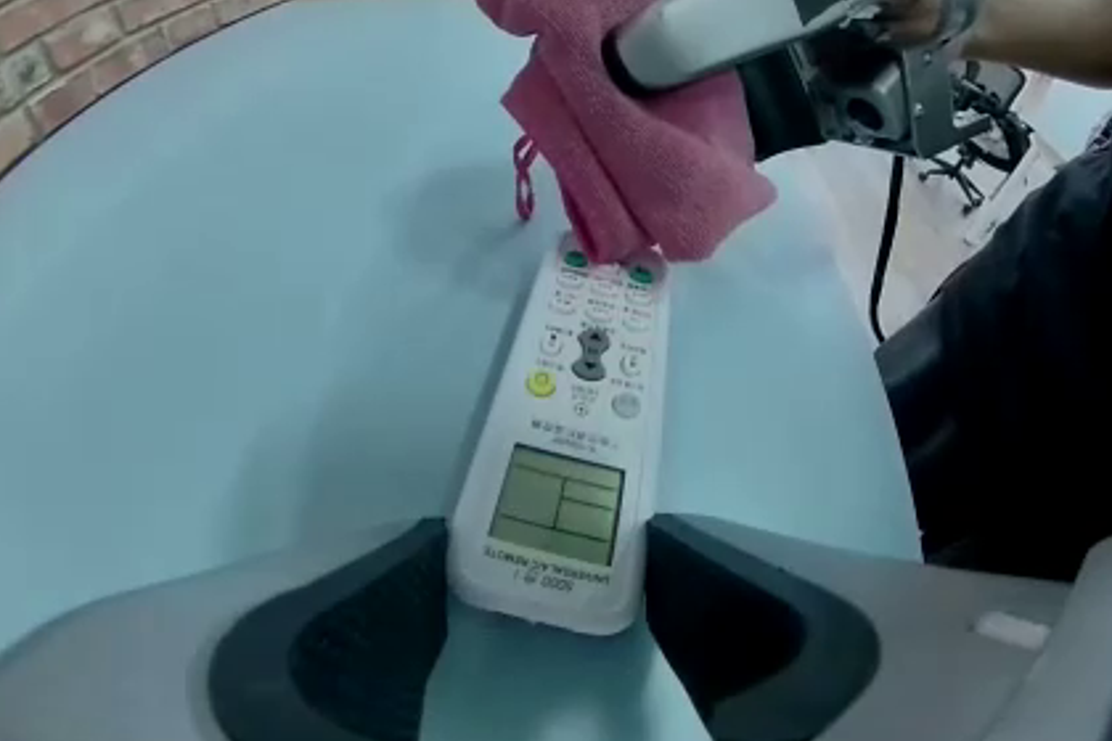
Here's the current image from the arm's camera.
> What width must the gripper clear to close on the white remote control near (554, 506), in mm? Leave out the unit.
47
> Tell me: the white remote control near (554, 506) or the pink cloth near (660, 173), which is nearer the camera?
white remote control
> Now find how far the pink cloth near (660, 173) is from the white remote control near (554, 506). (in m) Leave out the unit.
0.101
